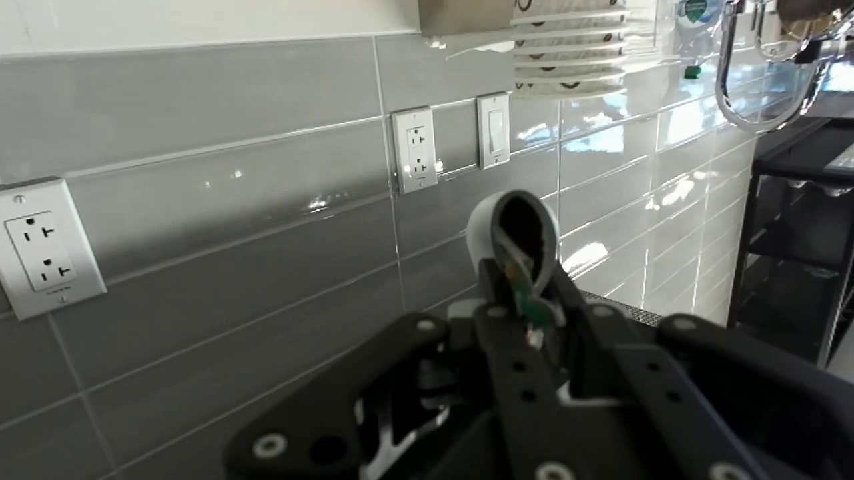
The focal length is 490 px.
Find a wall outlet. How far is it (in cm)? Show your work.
Position in the image: (51, 279)
Opposite edges: (18, 184), (60, 306)
Size in the image = sqrt((60 - 18)^2 + (306 - 184)^2) = 129 px
Real size ≈ 11.5 cm
Distance = focal length * real size / size in the image = 490 * 11.5 / 129 = 43.7 cm
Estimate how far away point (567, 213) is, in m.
1.001
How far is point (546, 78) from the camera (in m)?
0.362
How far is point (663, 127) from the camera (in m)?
1.193
